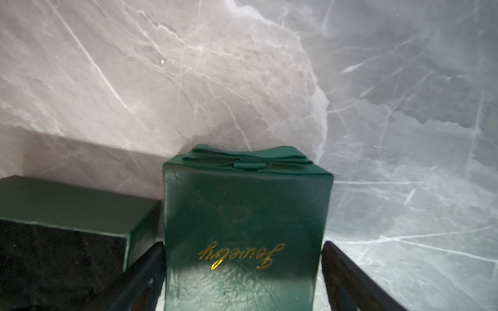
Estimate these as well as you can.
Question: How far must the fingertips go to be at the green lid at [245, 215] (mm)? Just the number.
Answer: 22

